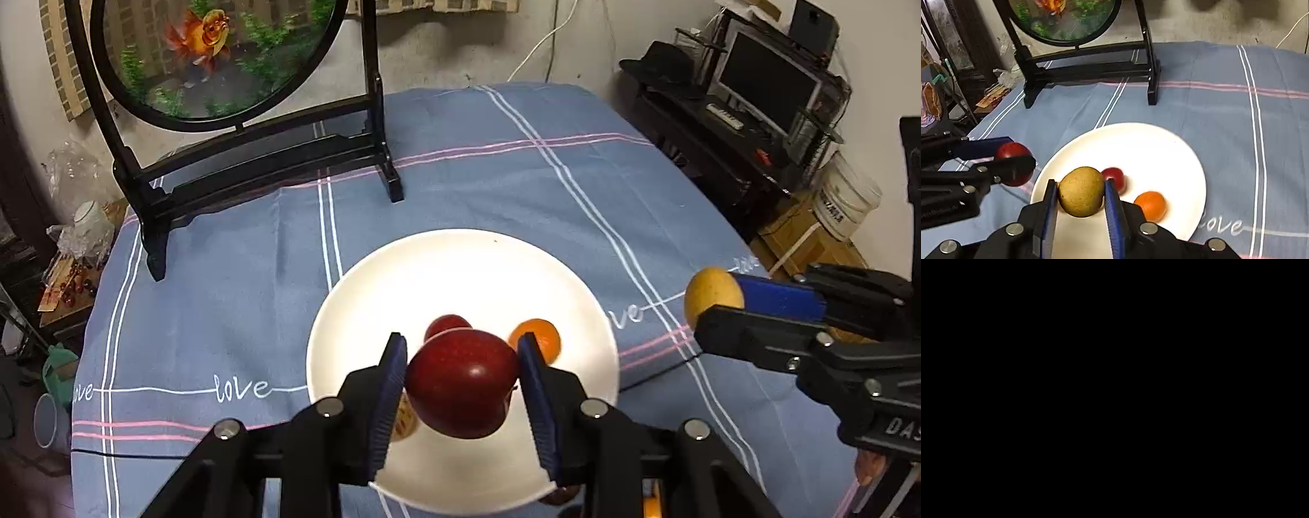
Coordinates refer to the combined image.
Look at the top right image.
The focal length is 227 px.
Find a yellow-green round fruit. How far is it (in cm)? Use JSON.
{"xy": [1081, 192], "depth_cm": 10.6}
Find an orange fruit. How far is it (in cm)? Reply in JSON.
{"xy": [1151, 204], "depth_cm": 25.9}
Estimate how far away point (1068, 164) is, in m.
0.39
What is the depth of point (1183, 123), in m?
0.39
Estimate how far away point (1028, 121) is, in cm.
56.0
